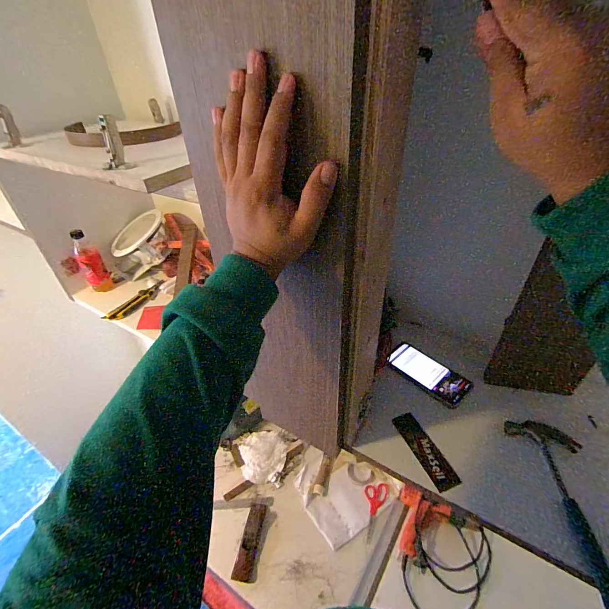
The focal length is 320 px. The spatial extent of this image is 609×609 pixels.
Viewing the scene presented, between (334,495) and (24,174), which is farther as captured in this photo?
(334,495)

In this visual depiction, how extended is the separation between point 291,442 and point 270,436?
0.079 m

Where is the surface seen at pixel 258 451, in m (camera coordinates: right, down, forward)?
(-0.165, 0.525, 1.144)

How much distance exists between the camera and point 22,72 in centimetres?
73.0

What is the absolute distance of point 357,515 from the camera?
1.013 m

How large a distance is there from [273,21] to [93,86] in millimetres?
897

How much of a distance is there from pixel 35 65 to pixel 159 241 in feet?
1.531

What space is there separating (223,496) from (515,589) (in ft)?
2.730

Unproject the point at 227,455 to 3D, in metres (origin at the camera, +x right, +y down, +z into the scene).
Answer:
(-0.283, 0.559, 1.183)

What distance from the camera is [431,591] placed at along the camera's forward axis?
83.6 centimetres

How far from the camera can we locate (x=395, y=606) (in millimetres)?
810

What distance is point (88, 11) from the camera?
0.780 m

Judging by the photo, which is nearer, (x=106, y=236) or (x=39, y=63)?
(x=39, y=63)

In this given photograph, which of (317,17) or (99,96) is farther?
(99,96)

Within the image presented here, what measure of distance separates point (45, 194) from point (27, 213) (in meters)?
0.068

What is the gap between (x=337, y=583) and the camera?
0.894m

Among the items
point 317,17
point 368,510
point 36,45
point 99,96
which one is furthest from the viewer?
point 368,510

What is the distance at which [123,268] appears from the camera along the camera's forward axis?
968 millimetres

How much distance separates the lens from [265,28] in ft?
0.781

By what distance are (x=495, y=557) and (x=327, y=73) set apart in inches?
45.56

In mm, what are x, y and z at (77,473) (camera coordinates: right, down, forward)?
(-157, 116, 221)

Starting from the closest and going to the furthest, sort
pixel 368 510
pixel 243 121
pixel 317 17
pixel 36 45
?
pixel 317 17
pixel 243 121
pixel 36 45
pixel 368 510

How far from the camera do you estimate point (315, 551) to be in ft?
3.143
